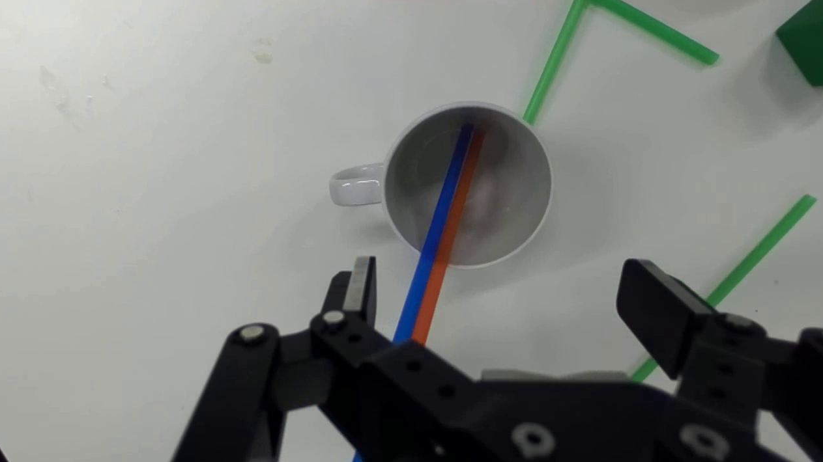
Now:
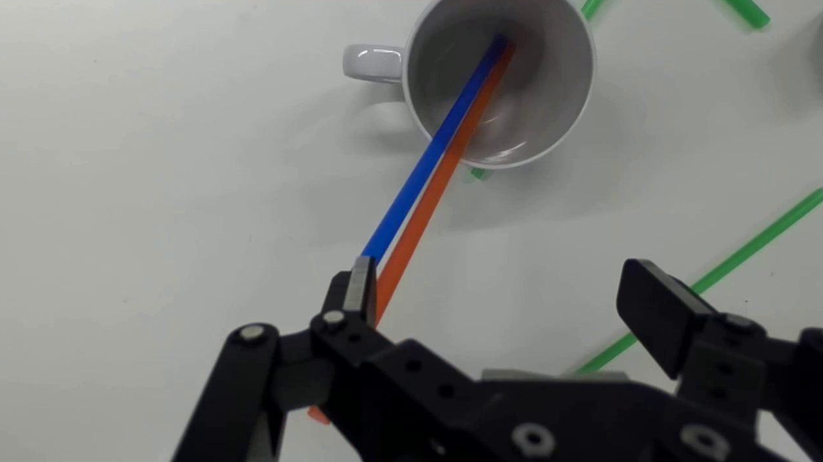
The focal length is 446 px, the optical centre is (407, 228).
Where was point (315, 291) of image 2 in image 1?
hidden
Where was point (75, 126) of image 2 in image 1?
[109, 269]
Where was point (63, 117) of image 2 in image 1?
[97, 264]
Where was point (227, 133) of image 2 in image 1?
[241, 250]
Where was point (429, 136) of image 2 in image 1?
[417, 251]
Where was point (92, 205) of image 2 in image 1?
[136, 333]
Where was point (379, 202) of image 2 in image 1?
[389, 284]
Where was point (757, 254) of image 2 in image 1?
[758, 265]
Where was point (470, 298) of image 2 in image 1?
[491, 354]
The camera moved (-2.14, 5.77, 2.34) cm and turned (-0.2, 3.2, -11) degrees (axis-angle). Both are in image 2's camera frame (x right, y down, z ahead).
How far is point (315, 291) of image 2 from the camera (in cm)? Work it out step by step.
Match in image 1: hidden, so can't triangulate
Estimated depth ≈ 34.9 cm
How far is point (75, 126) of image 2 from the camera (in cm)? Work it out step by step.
Match in image 1: (109, 269)
Lens distortion: small
With the camera's turn undone = (109, 269) rotated by (0.2, -3.2, 11) degrees = (69, 207)
Shift in y = 207 − 126 = 81 px
Pixels from centre = 207 − 228 = -21 px
Depth = (focal length × move down − pixels from centre × move ahead) / shift = (446 × 5.77 − (-21) × 2.34) / 81 = (2573.42 − (-49.14)) / 81 = 2622.56 / 81 = 32.4 cm
